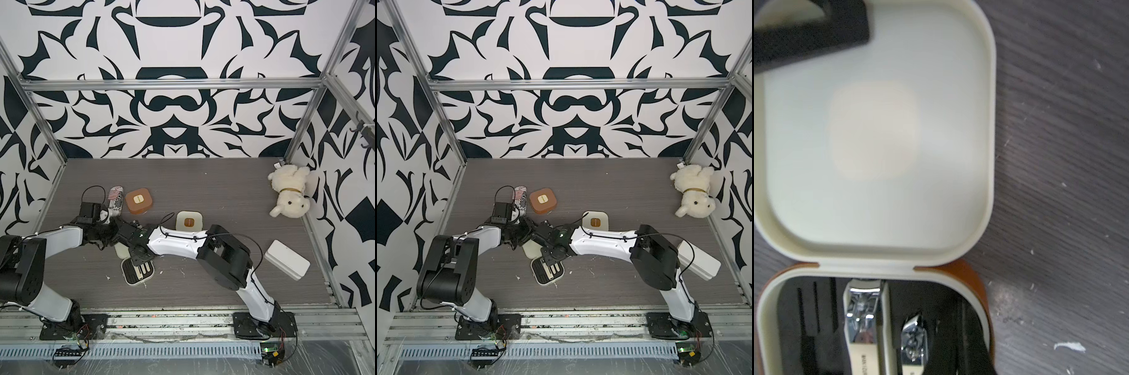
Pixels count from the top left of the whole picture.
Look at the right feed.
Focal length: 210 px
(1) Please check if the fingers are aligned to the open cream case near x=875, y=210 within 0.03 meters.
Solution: no
